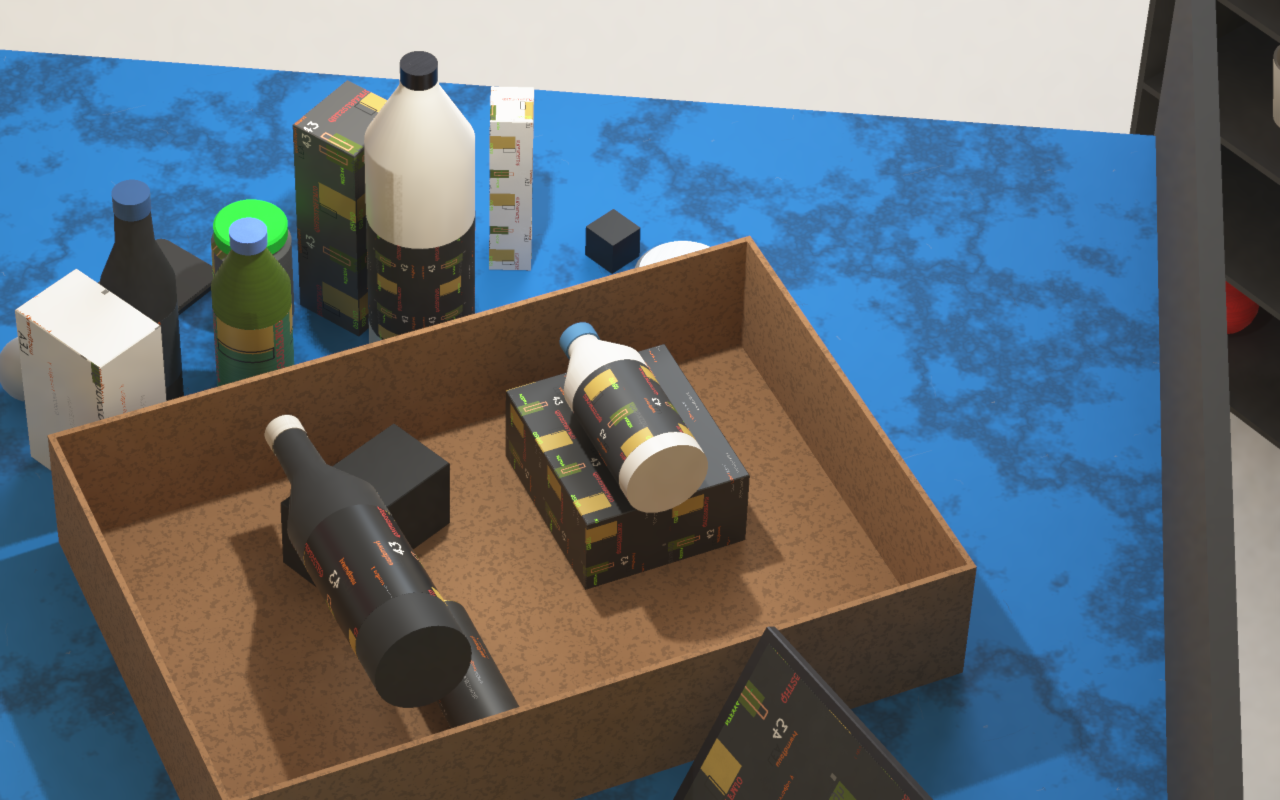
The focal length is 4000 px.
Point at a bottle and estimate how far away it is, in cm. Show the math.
Pixel: (369, 576)
Edges: (315, 584), (401, 532)
Size in pixels = √((401 - 315)² + (584 - 532)²) = 100 px
True size ≈ 7.5 cm
Depth = focal length × true size / size in pixels = 4000 × 7.5 / 100 = 300.0 cm
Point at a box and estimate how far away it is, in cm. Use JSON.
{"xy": [84, 359], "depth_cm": 308.3}
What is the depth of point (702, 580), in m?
3.154
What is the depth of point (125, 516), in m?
3.172
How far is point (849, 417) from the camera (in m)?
3.159
